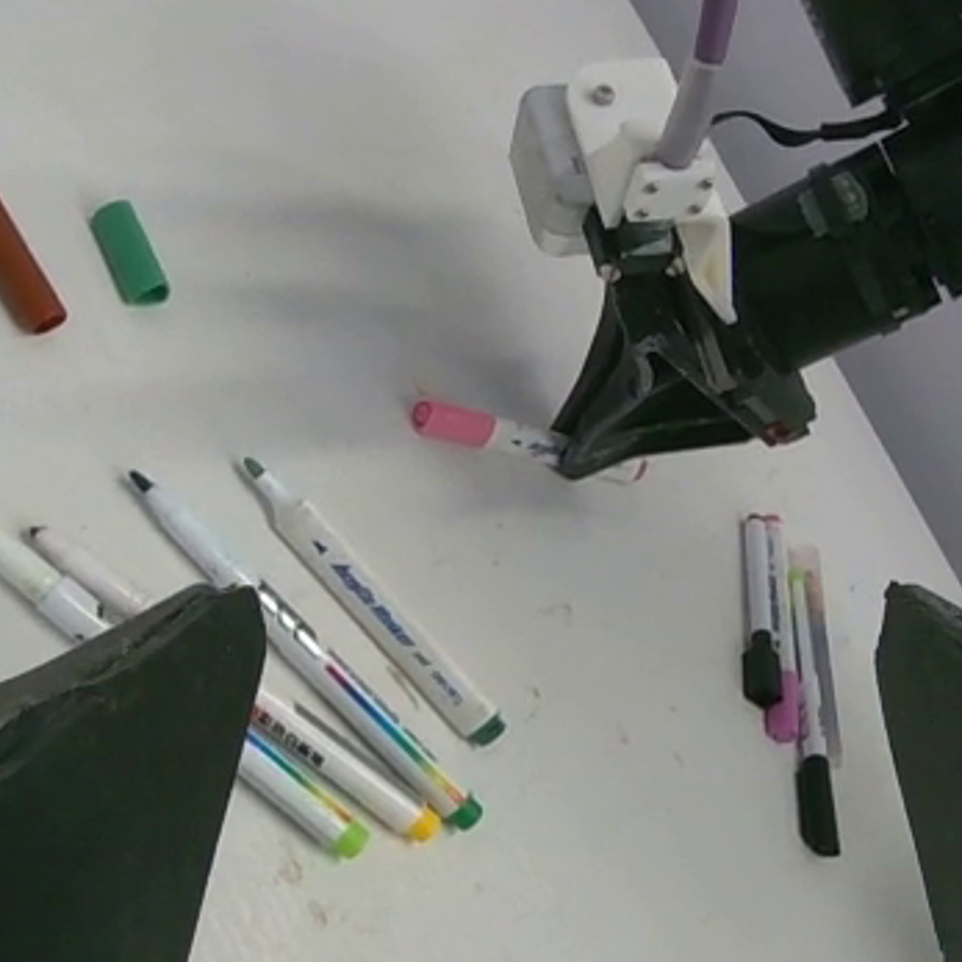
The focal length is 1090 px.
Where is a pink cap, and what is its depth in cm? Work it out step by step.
Position in the image: (439, 420)
Opposite edges: (411, 413), (491, 433)
Apparent size = √((491 - 411)² + (433 - 413)²) = 82 px
Physical size ≈ 3.1 cm
Distance from the camera = focal length × physical size / apparent size = 1090 × 3.1 / 82 = 41.2 cm
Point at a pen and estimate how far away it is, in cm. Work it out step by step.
Position in the image: (292, 517)
Opposite edges: (241, 462), (492, 739)
Apparent size = √((492 - 241)² + (739 - 462)²) = 374 px
Physical size ≈ 11.1 cm
Distance from the camera = focal length × physical size / apparent size = 1090 × 11.1 / 374 = 32.4 cm
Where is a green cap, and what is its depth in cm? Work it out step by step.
Position in the image: (131, 261)
Opposite edges: (106, 205), (151, 303)
Apparent size = √((151 - 106)² + (303 - 205)²) = 108 px
Physical size ≈ 3.2 cm
Distance from the camera = focal length × physical size / apparent size = 1090 × 3.2 / 108 = 32.3 cm
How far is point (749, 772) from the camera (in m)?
0.432
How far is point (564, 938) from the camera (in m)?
0.322
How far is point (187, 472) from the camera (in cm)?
30.3
